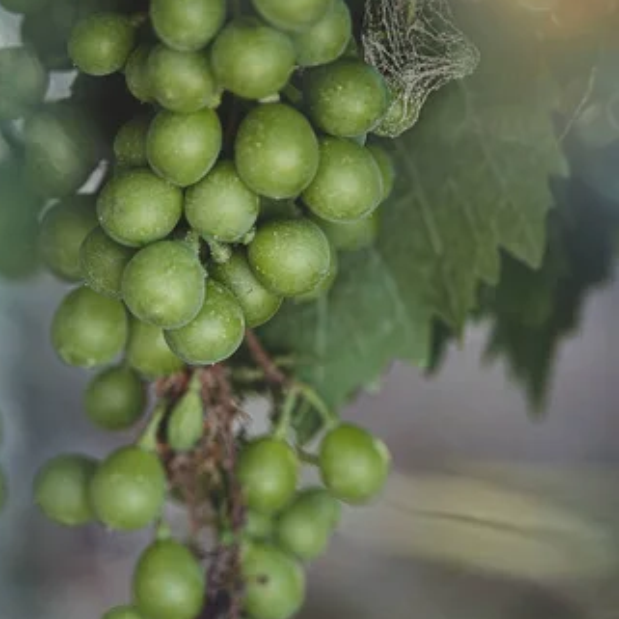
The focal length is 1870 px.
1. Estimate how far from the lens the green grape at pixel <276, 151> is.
33.2 cm.
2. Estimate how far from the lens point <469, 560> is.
52.8 cm.
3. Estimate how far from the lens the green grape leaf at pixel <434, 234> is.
42.4 cm.
